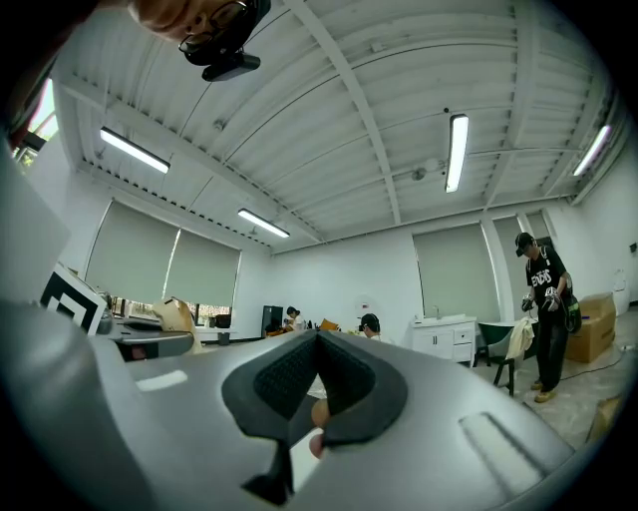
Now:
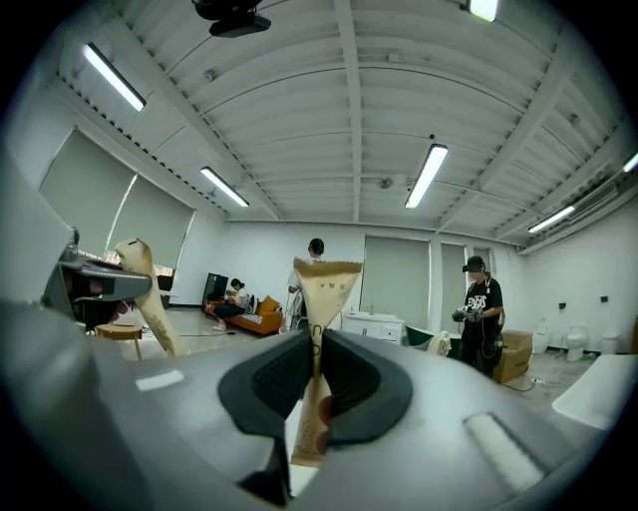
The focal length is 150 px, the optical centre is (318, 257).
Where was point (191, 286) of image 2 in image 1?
[249, 321]
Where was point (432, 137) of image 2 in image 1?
[446, 110]
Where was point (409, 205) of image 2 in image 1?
[449, 189]
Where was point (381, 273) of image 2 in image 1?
[439, 271]
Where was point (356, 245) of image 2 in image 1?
[405, 247]
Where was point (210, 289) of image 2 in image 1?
[268, 321]
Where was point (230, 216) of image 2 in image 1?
[274, 249]
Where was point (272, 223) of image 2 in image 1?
[315, 246]
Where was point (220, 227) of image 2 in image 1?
[267, 261]
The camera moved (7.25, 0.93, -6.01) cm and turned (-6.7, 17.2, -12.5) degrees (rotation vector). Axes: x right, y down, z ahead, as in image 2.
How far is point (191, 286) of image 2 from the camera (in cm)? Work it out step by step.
In image 1: (249, 321)
Lens distortion: too large to triangulate
Depth by eye ≈ 314.0 cm
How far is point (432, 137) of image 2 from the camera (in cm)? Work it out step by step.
In image 1: (446, 110)
Lens distortion: too large to triangulate
Depth by eye ≈ 114.7 cm
